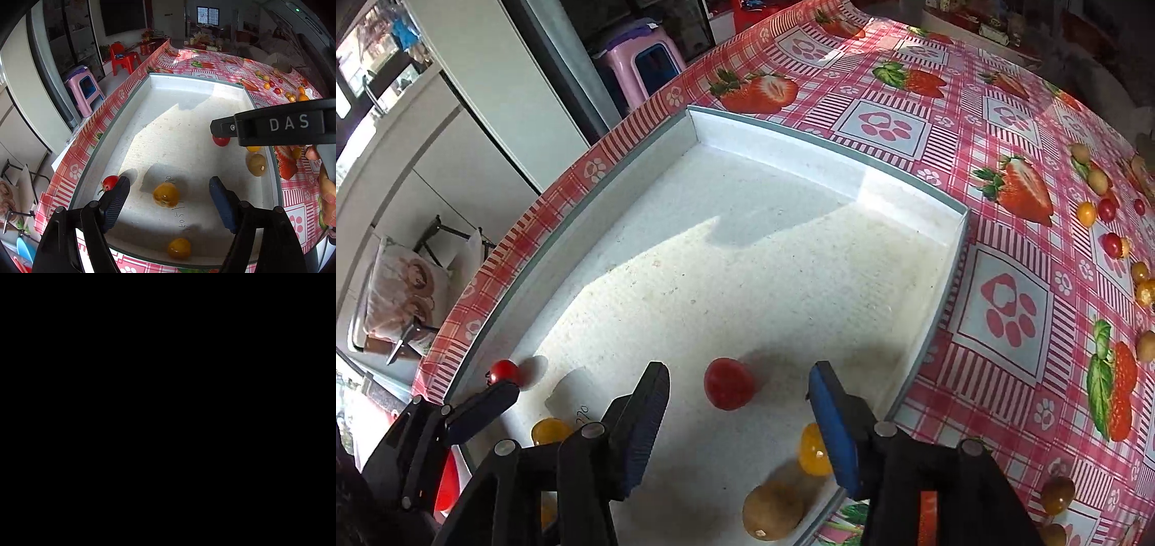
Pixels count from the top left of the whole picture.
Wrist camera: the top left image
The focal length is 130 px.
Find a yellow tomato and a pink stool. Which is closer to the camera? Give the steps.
Yellow tomato: at (166, 197), depth ≈ 10.9 cm
Pink stool: at (84, 92), depth ≈ 104.9 cm
Compare the depths: 10.9 < 104.9
Closer to the camera: yellow tomato
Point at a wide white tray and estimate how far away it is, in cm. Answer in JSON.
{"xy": [189, 82], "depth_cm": 24.7}
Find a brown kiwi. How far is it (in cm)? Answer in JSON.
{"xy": [256, 165], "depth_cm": 12.8}
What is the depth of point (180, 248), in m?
0.081
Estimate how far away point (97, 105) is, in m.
1.239
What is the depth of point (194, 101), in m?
0.233
